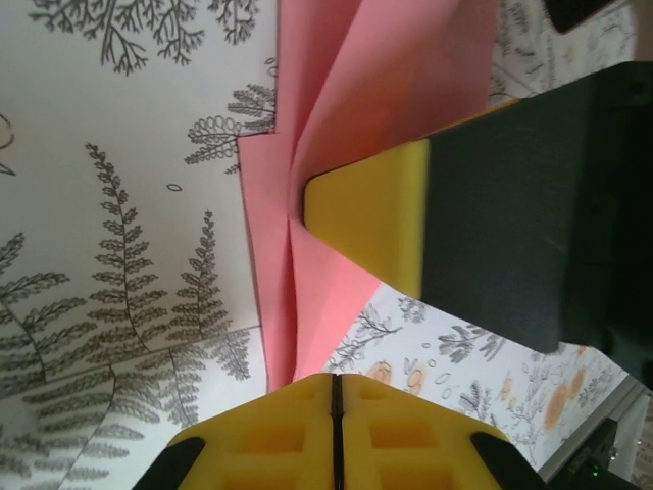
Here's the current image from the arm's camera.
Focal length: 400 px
Input: Please report the distance between the lens and pixel (x=373, y=94). Answer in cm.
Output: 12.2 centimeters
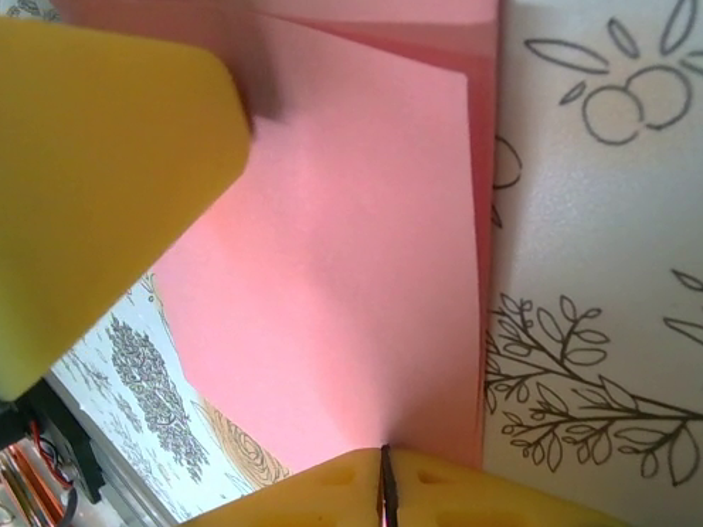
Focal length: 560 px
Input: Please report the distance between the lens and pixel (x=577, y=292). Answer in cm.
Output: 5.5 centimeters
